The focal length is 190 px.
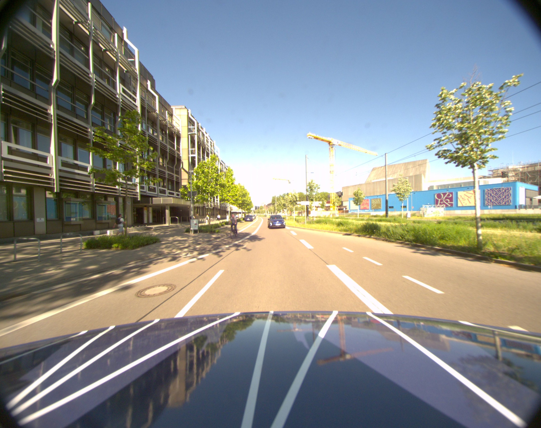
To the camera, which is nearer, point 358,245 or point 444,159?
point 444,159

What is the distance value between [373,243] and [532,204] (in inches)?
2558

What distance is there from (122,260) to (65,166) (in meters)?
11.7

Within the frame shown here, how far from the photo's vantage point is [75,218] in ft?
47.0

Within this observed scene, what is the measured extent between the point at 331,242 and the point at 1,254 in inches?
616

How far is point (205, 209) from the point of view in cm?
4188

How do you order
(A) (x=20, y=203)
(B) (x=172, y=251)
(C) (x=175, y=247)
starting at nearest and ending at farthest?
(B) (x=172, y=251) < (C) (x=175, y=247) < (A) (x=20, y=203)

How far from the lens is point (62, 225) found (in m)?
13.4

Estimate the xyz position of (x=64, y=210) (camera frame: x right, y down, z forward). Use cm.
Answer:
(-1479, -39, 1355)

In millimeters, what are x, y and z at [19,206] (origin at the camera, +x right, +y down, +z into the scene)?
(-15128, -556, 11422)

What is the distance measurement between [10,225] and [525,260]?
894 inches

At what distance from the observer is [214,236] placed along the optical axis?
15713 millimetres

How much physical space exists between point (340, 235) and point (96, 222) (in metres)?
19.9

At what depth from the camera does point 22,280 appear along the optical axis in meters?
5.42

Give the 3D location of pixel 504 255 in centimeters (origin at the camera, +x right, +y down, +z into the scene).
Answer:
(742, 124, 606)

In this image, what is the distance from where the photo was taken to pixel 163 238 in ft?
46.9

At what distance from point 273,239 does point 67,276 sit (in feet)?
32.2

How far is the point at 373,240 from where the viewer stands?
10.6 meters

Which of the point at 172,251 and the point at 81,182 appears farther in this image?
the point at 81,182

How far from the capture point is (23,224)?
37.3 feet

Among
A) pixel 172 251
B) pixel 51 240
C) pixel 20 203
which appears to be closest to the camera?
pixel 172 251

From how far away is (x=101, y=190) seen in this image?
50.0 feet

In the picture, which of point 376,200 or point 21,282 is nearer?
point 21,282
